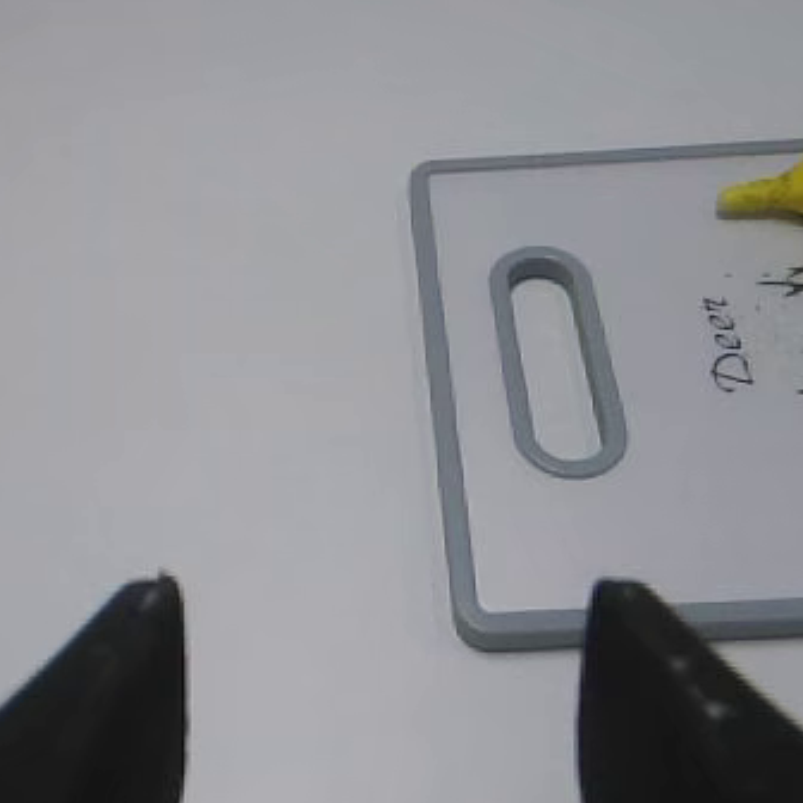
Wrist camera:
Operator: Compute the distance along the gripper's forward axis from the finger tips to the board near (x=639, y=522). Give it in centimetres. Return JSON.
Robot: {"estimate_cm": 24.9}
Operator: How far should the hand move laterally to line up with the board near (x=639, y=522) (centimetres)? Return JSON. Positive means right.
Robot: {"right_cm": 9.0}
